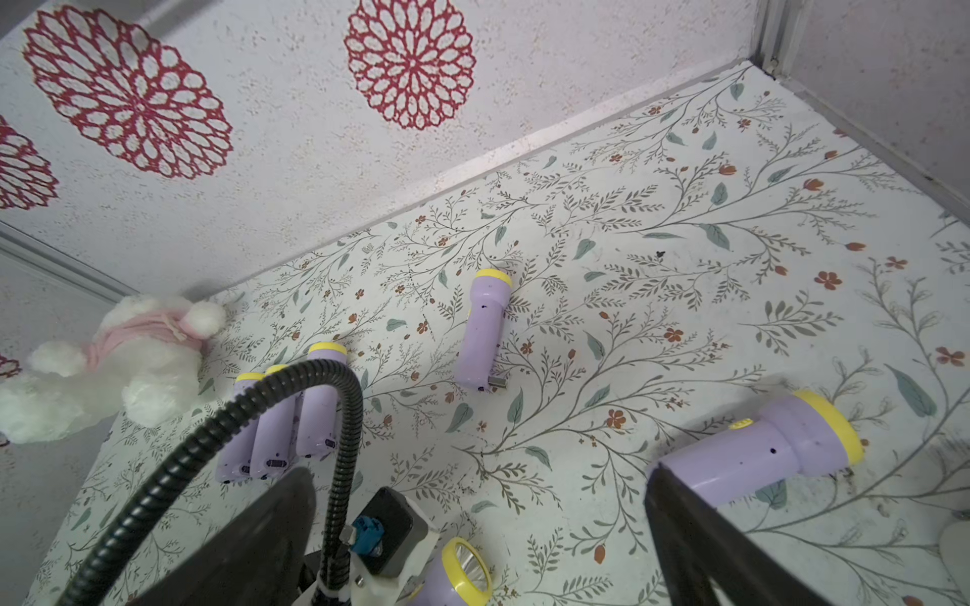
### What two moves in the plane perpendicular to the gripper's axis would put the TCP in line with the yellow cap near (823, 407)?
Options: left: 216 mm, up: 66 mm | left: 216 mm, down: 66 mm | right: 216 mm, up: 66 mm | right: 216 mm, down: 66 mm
right: 216 mm, down: 66 mm

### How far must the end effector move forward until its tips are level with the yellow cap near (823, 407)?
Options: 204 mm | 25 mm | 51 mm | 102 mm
102 mm

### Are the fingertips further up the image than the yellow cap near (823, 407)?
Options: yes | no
no

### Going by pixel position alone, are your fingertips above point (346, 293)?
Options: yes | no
no

